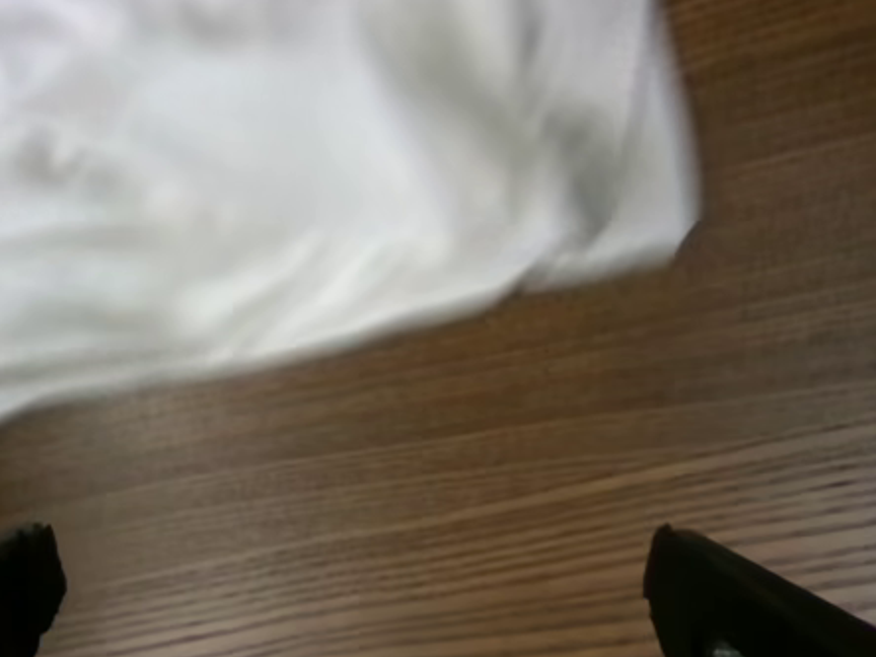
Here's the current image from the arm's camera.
What forward advance puts the fingertips level with the white cloth located at column 103, row 178? Measure in inches.
6.7 inches
The white cloth located at column 103, row 178 is on the left or the right of the end effector?
left
Up or down in my own frame, to aim at the white cloth located at column 103, row 178?
up
